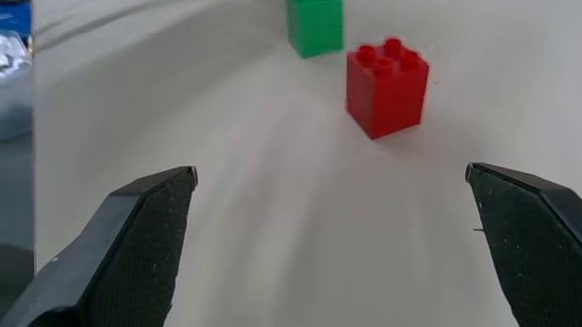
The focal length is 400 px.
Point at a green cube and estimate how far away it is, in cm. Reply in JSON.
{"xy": [315, 7], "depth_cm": 25.3}
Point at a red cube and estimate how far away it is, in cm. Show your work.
Position in the image: (388, 73)
Opposite edges: (386, 135), (388, 39)
Size in pixels = √((388 − 386)² + (135 − 39)²) = 96 px
True size ≈ 4.9 cm
Depth = focal length × true size / size in pixels = 400 × 4.9 / 96 = 20.4 cm
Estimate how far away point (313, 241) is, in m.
0.163
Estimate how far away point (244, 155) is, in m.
0.203
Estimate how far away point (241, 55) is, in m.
0.280
